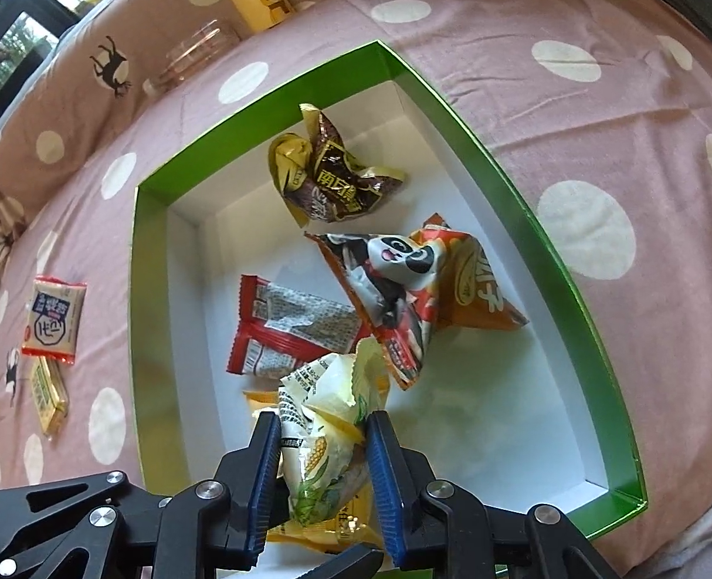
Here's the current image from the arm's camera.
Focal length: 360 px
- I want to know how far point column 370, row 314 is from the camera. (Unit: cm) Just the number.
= 14.2
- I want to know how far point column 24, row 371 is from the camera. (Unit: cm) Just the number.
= 32.6
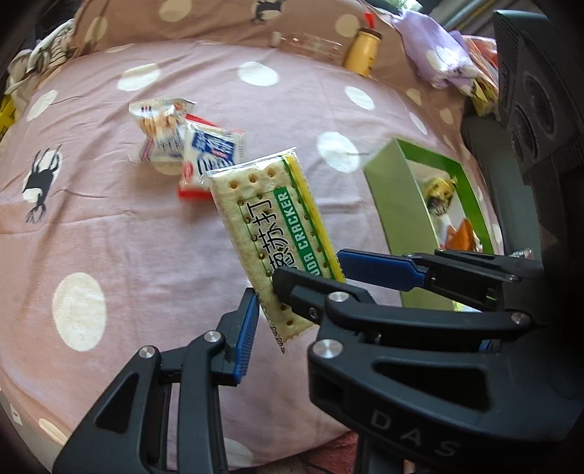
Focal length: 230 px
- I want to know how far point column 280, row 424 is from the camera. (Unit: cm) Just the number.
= 14.7
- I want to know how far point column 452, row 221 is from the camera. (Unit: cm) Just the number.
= 33.0
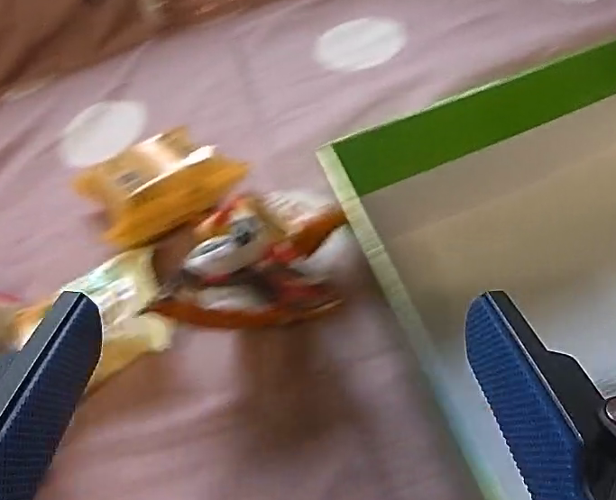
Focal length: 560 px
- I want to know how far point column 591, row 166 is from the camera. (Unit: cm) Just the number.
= 26.5
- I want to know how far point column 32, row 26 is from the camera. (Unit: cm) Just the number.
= 48.3
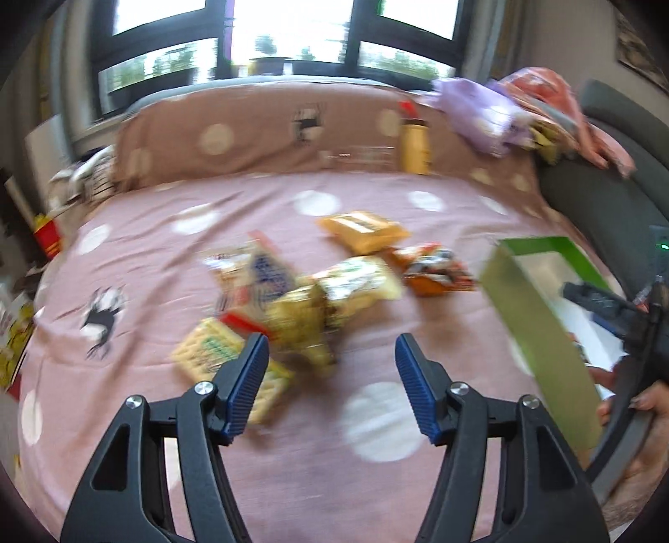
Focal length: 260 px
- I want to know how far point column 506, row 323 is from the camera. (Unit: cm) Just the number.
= 24.7
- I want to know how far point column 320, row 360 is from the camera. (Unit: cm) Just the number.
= 17.6
